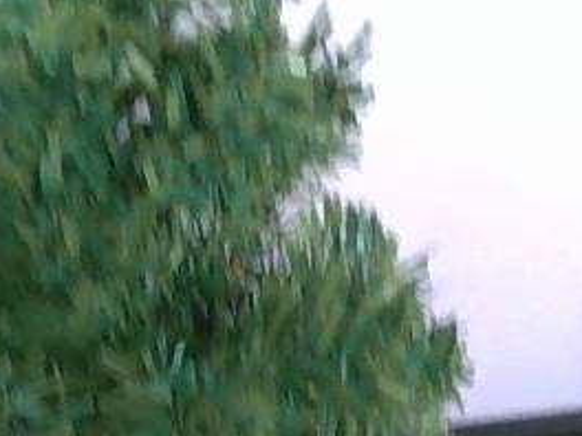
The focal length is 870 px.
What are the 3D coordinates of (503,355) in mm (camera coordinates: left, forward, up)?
(-131, 538, -86)

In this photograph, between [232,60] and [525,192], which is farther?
[525,192]

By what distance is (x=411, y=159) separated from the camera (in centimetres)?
43.3

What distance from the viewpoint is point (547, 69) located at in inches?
16.52

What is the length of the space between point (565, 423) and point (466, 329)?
119 mm

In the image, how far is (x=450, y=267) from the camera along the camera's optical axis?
1.585ft

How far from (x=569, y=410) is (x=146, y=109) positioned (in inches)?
18.98

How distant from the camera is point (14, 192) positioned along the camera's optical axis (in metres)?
0.18

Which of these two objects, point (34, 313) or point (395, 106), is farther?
point (395, 106)

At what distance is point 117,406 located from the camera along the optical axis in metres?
0.19

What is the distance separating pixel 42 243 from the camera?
0.19 metres

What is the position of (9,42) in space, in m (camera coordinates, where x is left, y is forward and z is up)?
(0.053, 0.163, 0.033)

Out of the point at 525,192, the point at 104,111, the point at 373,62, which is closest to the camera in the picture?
the point at 104,111

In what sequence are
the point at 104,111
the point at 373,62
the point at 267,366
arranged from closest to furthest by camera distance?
the point at 104,111, the point at 267,366, the point at 373,62

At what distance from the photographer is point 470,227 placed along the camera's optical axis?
1.535 ft

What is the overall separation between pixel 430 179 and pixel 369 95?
0.06 m

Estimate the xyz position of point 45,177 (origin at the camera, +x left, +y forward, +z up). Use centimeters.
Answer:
(5.2, 18.1, 0.9)

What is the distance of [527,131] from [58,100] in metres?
0.31

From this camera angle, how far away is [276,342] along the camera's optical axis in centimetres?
21.5

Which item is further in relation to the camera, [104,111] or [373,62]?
[373,62]

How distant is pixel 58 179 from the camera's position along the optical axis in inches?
7.14

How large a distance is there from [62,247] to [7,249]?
1.4cm
